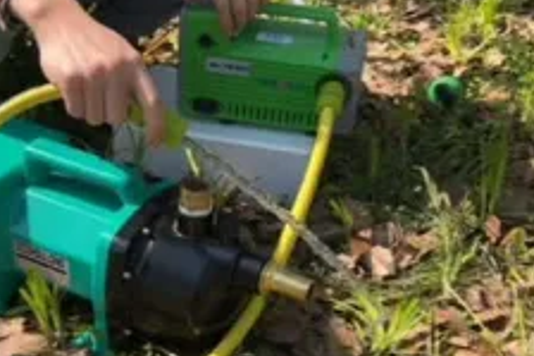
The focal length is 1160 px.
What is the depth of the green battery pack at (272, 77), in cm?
199.7
